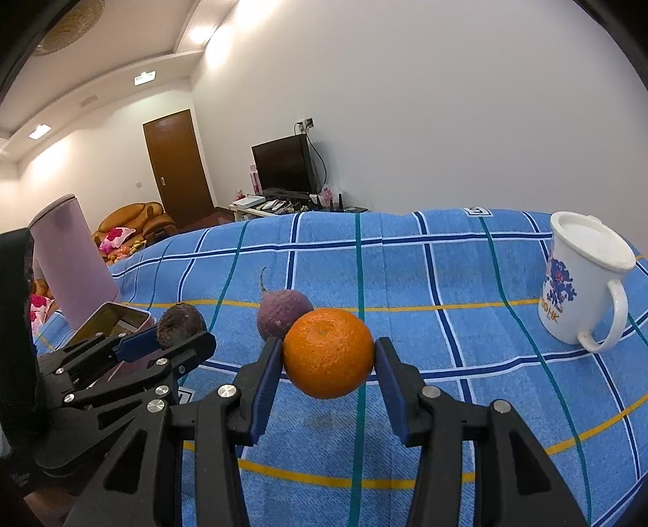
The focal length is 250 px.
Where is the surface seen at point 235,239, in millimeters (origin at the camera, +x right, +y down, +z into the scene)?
(-126, -55, 322)

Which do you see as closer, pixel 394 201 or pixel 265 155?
pixel 394 201

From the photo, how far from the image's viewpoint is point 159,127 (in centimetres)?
286.5

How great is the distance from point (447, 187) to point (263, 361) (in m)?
1.251

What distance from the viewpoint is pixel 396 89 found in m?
0.963

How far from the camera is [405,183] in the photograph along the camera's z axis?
124.4cm

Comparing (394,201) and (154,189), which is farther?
(154,189)

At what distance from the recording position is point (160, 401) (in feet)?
0.209

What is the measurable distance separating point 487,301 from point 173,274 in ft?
1.310

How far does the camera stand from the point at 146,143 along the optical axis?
281.7 cm

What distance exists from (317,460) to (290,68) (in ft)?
6.899

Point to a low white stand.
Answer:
(269,214)

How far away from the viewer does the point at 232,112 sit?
7.306ft

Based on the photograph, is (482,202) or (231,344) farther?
(482,202)

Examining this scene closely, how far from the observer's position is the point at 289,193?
1868mm

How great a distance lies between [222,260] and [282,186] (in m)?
1.755

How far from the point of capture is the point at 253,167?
2.235m

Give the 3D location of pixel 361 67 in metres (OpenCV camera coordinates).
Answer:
(0.193, -1.186, 1.009)

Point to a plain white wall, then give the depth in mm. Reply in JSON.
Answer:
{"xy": [446, 122], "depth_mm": 888}
